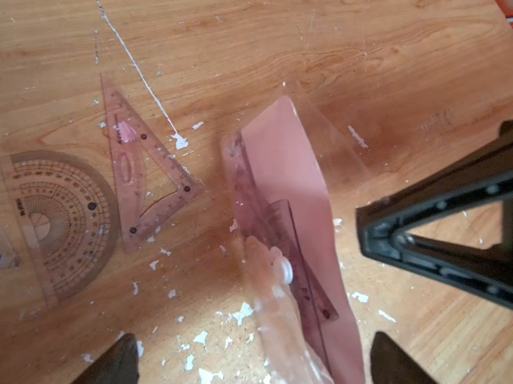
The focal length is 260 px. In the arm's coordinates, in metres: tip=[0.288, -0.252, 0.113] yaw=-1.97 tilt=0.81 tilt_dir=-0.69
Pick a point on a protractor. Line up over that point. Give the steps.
Protractor: at (67, 220)
Spot straight below the gripper: (214, 316)
Error right in the image: about -0.101 m
Error up in the image: about 0.059 m
Image right, in the arm's axes = (cos(yaw), sin(yaw)) = (cos(-1.97), sin(-1.97)) = (-0.389, -0.921)
Image up, in the arm's axes = (-sin(yaw), cos(yaw)) = (0.921, -0.389)
Move = error right * image right + error up * image up = -0.101 * (-0.389, -0.921) + 0.059 * (0.921, -0.389) = (0.094, 0.070) m
Goal = tip + move = (0.288, -0.252) + (0.094, 0.070) = (0.382, -0.182) m
Length of the move = sqrt(0.094^2 + 0.070^2) = 0.117 m
Lined up to begin with (within 0.02 m)? 0.117 >= 0.02, so no
